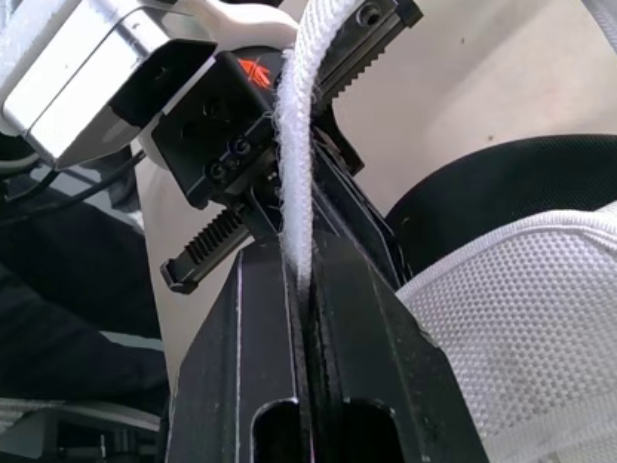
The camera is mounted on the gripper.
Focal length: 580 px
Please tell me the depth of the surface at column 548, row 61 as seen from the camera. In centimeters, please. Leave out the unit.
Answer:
18.1
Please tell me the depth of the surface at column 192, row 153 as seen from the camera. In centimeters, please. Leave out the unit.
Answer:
16.7
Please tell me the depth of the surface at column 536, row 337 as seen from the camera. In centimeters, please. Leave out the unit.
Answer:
13.2
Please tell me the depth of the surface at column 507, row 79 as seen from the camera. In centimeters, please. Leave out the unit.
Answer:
18.9
